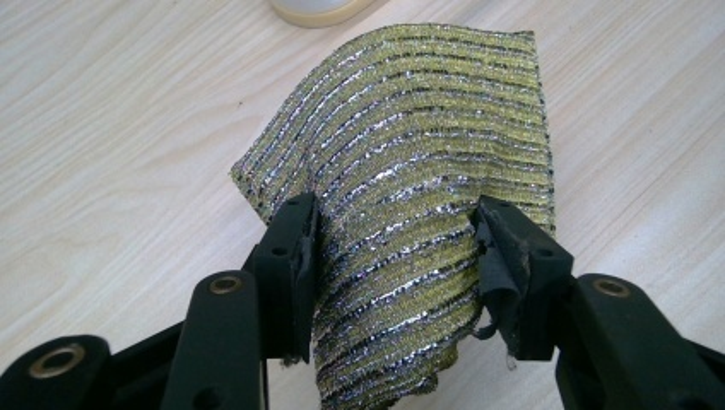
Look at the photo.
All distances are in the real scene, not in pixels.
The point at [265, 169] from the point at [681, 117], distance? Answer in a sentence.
I'd say 7.9 inches.
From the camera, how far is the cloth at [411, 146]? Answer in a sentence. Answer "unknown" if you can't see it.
Its depth is about 3.6 inches.
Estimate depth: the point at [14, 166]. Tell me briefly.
Somewhere near 8.2 inches.
